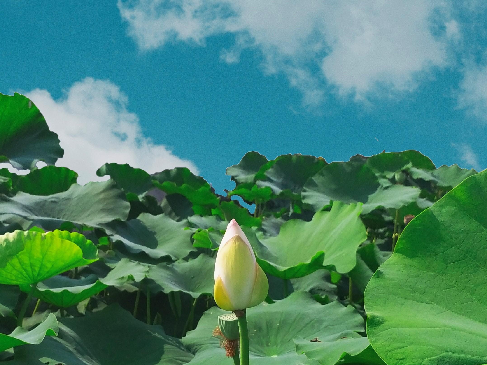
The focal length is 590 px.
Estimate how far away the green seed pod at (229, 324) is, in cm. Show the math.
Edge pixels: (231, 312), (231, 339)
Actual size ≈ 4.4 cm
Size in pixels = 339 - 312 = 27 px
Depth = focal length · actual size / size in pixels = 590 · 4.4 / 27 = 96.1 cm
